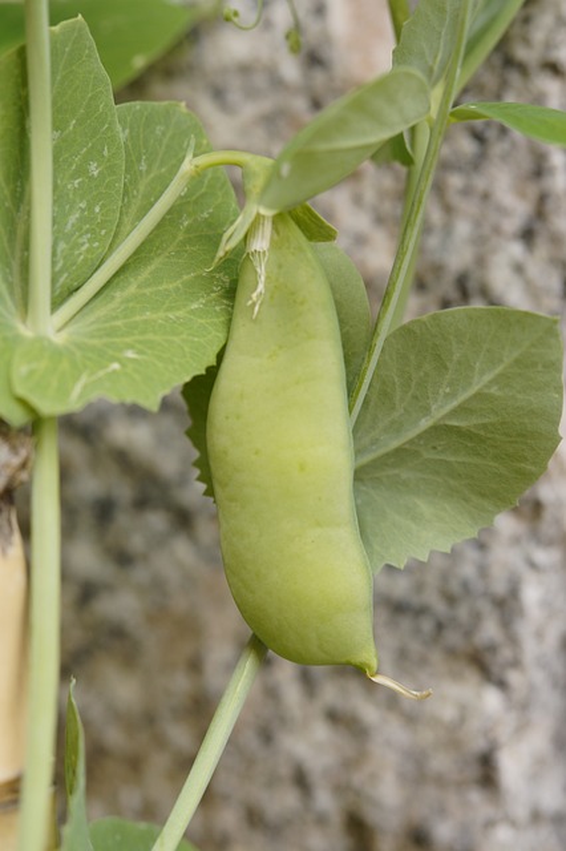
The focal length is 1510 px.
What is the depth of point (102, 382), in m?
0.234
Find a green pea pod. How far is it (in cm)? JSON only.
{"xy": [291, 462], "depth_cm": 23.8}
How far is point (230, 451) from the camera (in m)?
0.242
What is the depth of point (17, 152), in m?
0.254
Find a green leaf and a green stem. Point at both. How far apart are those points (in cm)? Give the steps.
Green leaf: pixel (148, 287), depth ≈ 25.7 cm
Green stem: pixel (145, 228), depth ≈ 25.2 cm
Offset across the image ≈ 1.0 cm
Depth offset = 25.7 - 25.2 = 0.5 cm
Distance = sqrt(offset across the image^2 + depth offset^2) = sqrt(1.0^2 + 0.5^2) = 1.1 cm
